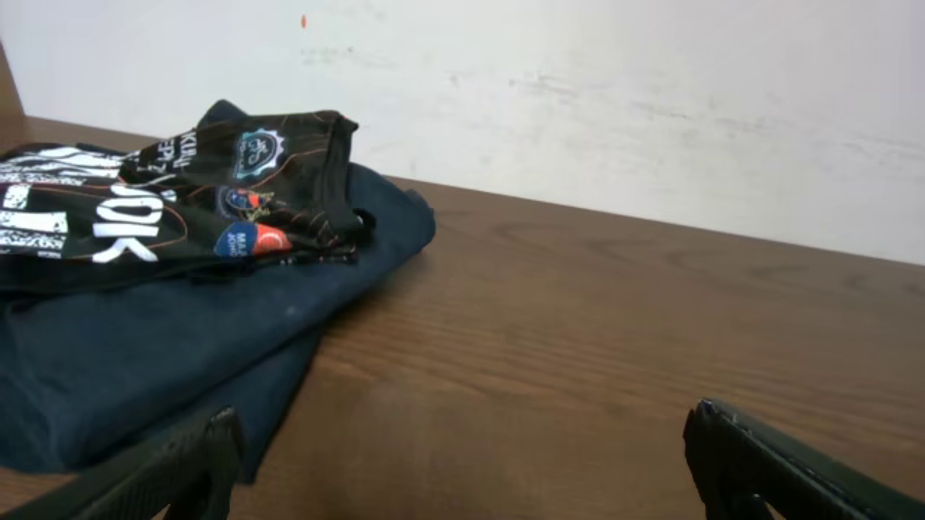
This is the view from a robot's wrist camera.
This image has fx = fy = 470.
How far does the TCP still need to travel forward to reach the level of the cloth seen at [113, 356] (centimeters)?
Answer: 11.0
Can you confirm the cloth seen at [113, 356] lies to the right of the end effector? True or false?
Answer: False.
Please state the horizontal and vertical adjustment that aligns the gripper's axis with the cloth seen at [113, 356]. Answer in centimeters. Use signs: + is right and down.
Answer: -17.0, 6.8
